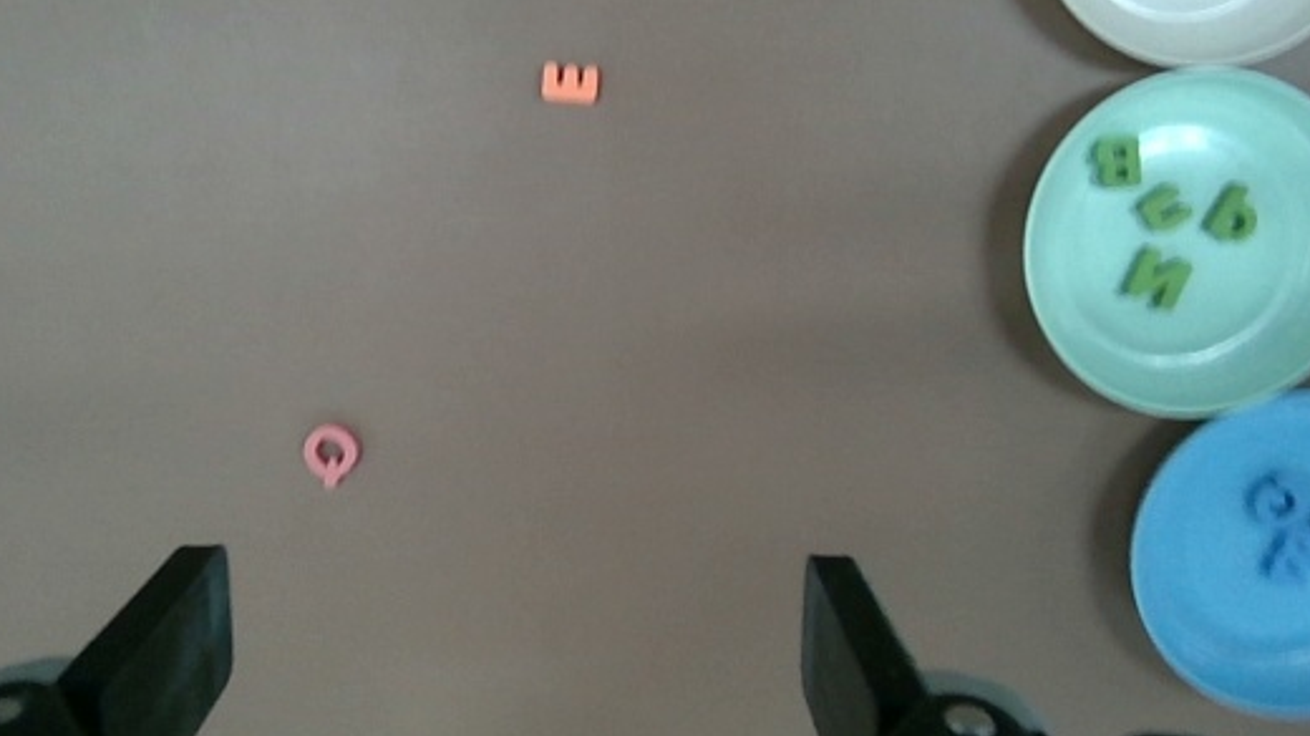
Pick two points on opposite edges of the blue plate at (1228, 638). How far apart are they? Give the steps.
Actual span ≈ 18.3 cm
Edges: (1253, 407), (1253, 712)
Span in pixels = 712 - 407 = 305 px
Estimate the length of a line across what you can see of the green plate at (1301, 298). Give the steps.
Actual span ≈ 19.6 cm
Edges: (1123, 88), (1275, 393)
Span in pixels = √((1275 - 1123)² + (393 - 88)²) = 341 px
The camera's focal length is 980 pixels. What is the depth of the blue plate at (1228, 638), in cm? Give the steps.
Depth = focal length × actual span / span in pixels = 980 × 18.3 / 305 = 58.8 cm
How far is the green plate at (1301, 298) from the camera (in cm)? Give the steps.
Depth = focal length × actual span / span in pixels = 980 × 19.6 / 341 = 56.3 cm
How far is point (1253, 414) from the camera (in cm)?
56.5
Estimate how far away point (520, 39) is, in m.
0.58
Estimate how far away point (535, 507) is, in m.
0.61
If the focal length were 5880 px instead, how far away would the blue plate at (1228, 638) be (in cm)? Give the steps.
Depth = focal length × actual span / span in pixels = 5880 × 18.3 / 305 = 352.8 cm
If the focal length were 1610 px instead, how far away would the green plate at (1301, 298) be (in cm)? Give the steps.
Depth = focal length × actual span / span in pixels = 1610 × 19.6 / 341 = 92.5 cm
